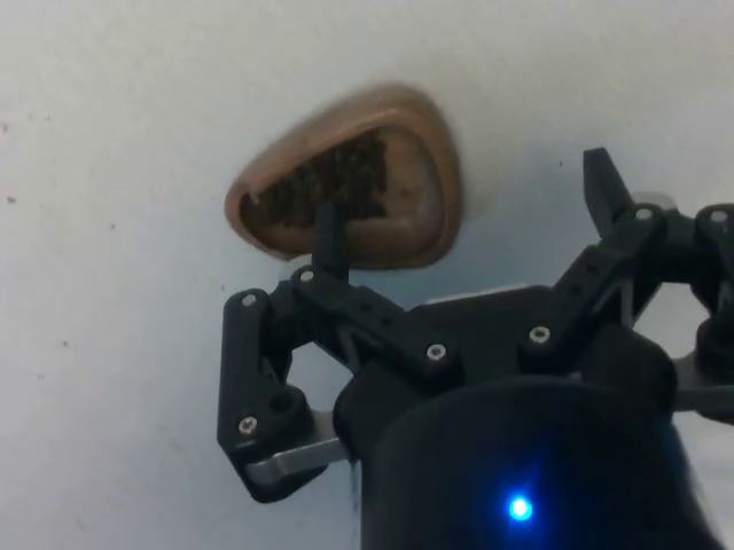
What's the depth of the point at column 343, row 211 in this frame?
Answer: 0.299m
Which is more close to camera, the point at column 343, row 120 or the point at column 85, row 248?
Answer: the point at column 343, row 120
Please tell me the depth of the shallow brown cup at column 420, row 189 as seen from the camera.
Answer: 0.293m
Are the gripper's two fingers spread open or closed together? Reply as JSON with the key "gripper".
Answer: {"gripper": "open"}
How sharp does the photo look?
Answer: Rather soft and slightly blurry
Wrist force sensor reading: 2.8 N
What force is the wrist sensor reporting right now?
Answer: 2.8 N
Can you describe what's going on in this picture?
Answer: A black robotic gripper with a glowing blue light reaches over a pale surface scattered with a few dark specks. Near the tip of its left finger is a brown, rounded container with dark, crumbly-looking material inside.
